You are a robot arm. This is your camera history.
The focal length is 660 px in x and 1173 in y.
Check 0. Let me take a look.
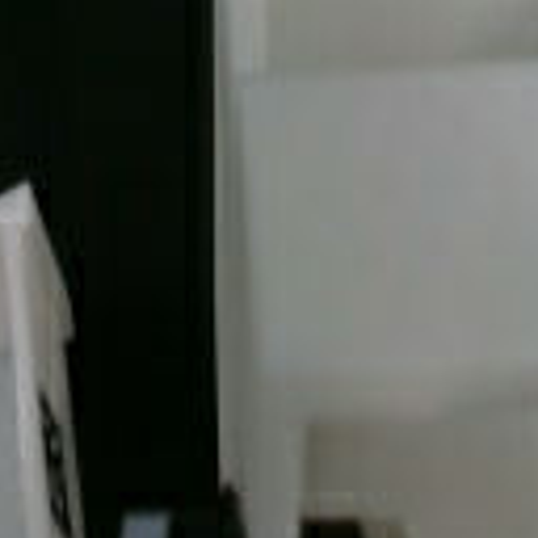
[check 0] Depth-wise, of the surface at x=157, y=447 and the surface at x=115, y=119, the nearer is the surface at x=157, y=447.
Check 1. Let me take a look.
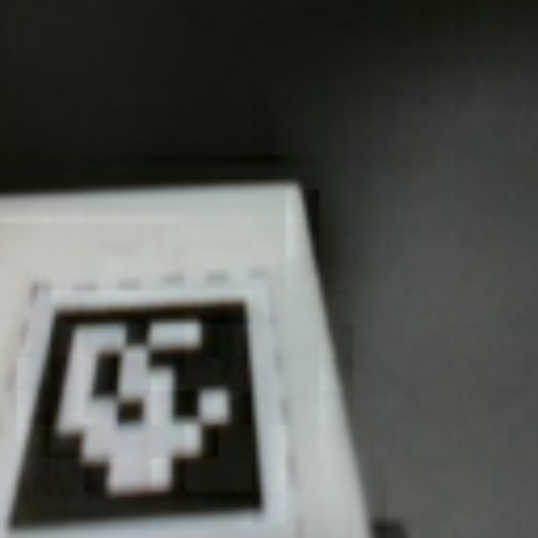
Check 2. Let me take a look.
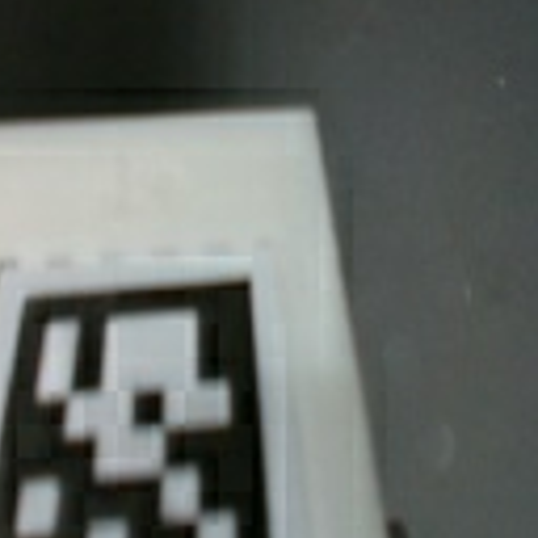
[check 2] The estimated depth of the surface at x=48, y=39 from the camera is 12.2 cm.
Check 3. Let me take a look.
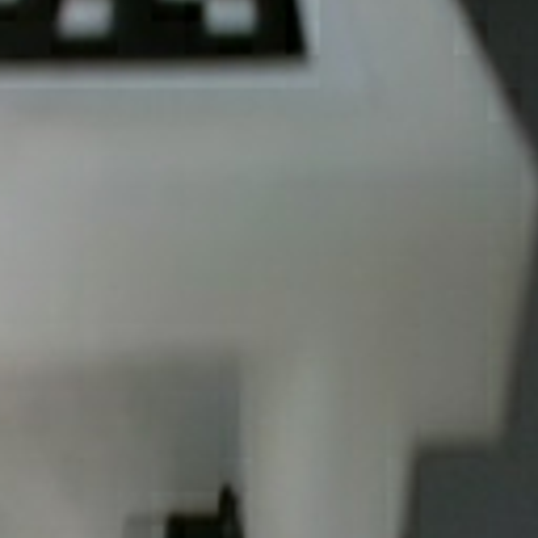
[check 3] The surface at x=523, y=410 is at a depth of 15.8 cm.
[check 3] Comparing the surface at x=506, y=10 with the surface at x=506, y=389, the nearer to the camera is the surface at x=506, y=10.
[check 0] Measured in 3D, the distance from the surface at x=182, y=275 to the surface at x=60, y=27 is 8.2 cm.
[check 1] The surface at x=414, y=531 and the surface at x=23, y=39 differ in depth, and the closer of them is the surface at x=23, y=39.
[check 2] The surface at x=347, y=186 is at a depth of 13.7 cm.
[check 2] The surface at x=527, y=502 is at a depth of 16.8 cm.
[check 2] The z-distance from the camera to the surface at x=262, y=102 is 12.9 cm.
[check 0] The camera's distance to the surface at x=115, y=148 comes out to 23.8 cm.
